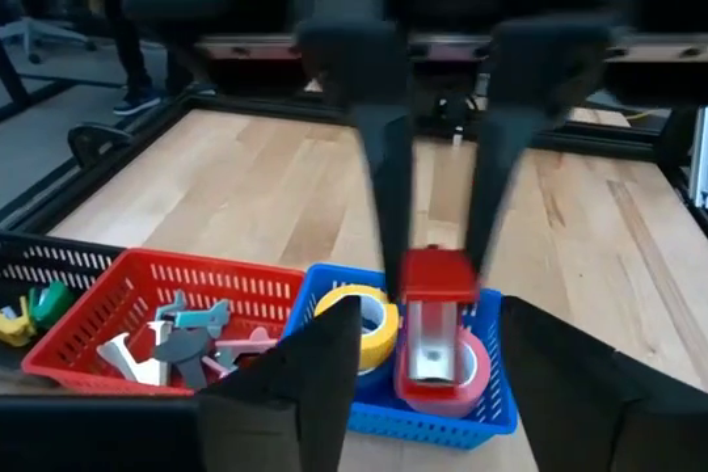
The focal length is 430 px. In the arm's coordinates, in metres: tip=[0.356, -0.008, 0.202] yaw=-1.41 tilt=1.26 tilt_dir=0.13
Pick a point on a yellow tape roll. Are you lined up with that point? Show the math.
Yellow tape roll: pixel (380, 315)
Spot straight below the gripper: (425, 328)
Error right in the image: about -0.004 m
Error up in the image: about 0.140 m
Image right, in the arm's axes = (cos(yaw), sin(yaw)) = (cos(-1.41), sin(-1.41)) = (0.160, -0.987)
Image up, in the arm's axes = (-sin(yaw), cos(yaw)) = (0.987, 0.160)
Move = error right * image right + error up * image up = -0.004 * (0.160, -0.987) + 0.140 * (0.987, 0.160) = (0.138, 0.026) m
New position = tip + move = (0.356, -0.008) + (0.138, 0.026) = (0.494, 0.018) m
Distance to move = sqrt(0.138^2 + 0.026^2) = 0.140 m
Lined up (within 0.02 m)? 0.140 >= 0.02, so no
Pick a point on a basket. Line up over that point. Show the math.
Basket: pixel (383, 417)
Spot straight below the gripper: (425, 328)
Error right in the image: about 0.000 m
Error up in the image: about 0.063 m, after correcting for the viewing angle (in raw pixels, the point is below the landing spot)
Image right, in the arm's axes = (cos(yaw), sin(yaw)) = (cos(-1.41), sin(-1.41)) = (0.160, -0.987)
Image up, in the arm's axes = (-sin(yaw), cos(yaw)) = (0.987, 0.160)
Move = error right * image right + error up * image up = 0.000 * (0.160, -0.987) + 0.063 * (0.987, 0.160) = (0.062, 0.010) m
New position = tip + move = (0.356, -0.008) + (0.062, 0.010) = (0.418, 0.002) m
Distance to move = sqrt(0.062^2 + 0.010^2) = 0.063 m
Lined up to begin with (within 0.02 m)? 0.063 >= 0.02, so no
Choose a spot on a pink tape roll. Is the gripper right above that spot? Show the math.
Pink tape roll: pixel (473, 373)
Spot straight below the gripper: (425, 328)
Error right in the image: about 0.058 m
Error up in the image: about 0.092 m, after correcting for the viewing angle (in raw pixels, the point is below the landing spot)
Image right, in the arm's axes = (cos(yaw), sin(yaw)) = (cos(-1.41), sin(-1.41)) = (0.160, -0.987)
Image up, in the arm's axes = (-sin(yaw), cos(yaw)) = (0.987, 0.160)
Move = error right * image right + error up * image up = 0.058 * (0.160, -0.987) + 0.092 * (0.987, 0.160) = (0.100, -0.043) m
New position = tip + move = (0.356, -0.008) + (0.100, -0.043) = (0.456, -0.051) m
Distance to move = sqrt(0.100^2 + (-0.043)^2) = 0.109 m
Lined up (within 0.02 m)? 0.109 >= 0.02, so no
